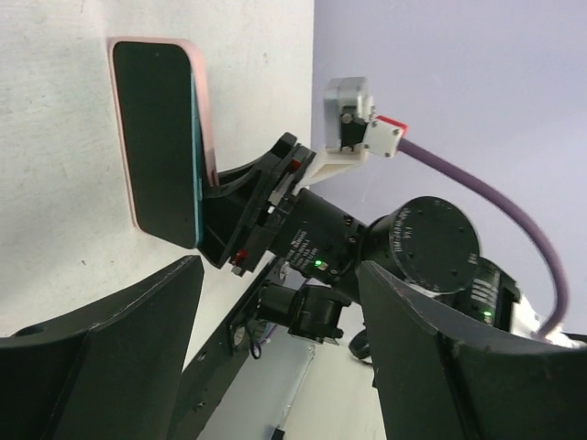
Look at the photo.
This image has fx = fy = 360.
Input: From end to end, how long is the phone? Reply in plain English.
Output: 5.9 inches or so.
